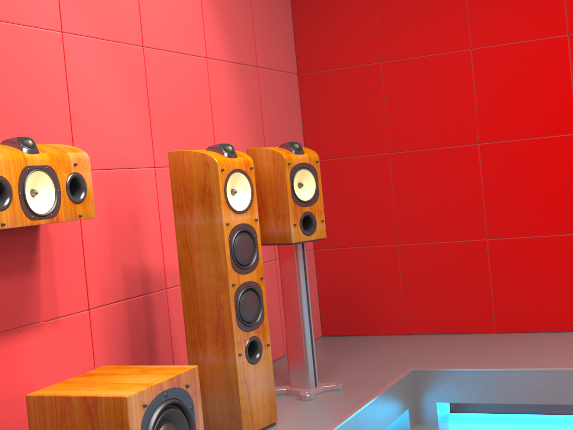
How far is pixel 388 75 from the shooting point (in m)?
4.75

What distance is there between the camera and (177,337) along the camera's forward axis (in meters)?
3.72

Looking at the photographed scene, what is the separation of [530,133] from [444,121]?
462 millimetres

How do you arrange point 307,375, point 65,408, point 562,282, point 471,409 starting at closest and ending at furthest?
point 65,408 → point 307,375 → point 471,409 → point 562,282

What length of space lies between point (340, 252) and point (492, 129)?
1092mm

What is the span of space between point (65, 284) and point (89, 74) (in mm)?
788

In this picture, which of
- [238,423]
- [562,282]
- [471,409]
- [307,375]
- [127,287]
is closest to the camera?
[238,423]

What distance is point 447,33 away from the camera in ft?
15.1

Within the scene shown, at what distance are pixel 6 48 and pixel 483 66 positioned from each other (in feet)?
8.25

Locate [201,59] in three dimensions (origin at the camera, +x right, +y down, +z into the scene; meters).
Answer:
(-0.39, -0.71, 4.04)

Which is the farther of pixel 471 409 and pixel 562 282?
pixel 562 282

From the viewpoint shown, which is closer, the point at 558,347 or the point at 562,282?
the point at 558,347

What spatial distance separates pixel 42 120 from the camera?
3071mm

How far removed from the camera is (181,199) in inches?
127

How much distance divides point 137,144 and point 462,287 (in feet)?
6.55

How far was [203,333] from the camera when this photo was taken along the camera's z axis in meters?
3.21

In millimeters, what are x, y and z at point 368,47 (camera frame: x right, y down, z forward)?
(449, -917, 4790)

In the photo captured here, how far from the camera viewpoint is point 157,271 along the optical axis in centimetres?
363

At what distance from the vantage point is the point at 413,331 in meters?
4.80

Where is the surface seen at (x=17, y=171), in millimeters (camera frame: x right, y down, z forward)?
(-785, -127, 2622)

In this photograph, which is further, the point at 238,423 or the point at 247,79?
the point at 247,79

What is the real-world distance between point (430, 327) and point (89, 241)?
218cm

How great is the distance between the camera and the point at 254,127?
446cm
